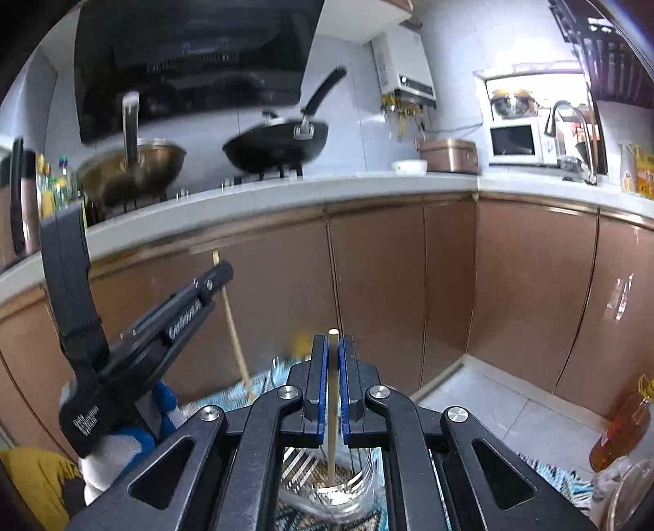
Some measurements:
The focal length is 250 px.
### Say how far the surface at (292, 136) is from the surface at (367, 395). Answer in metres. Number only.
0.628

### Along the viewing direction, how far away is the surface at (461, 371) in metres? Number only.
0.969

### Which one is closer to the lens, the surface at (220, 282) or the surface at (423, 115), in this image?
surface at (220, 282)

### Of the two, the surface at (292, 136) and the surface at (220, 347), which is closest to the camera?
surface at (220, 347)

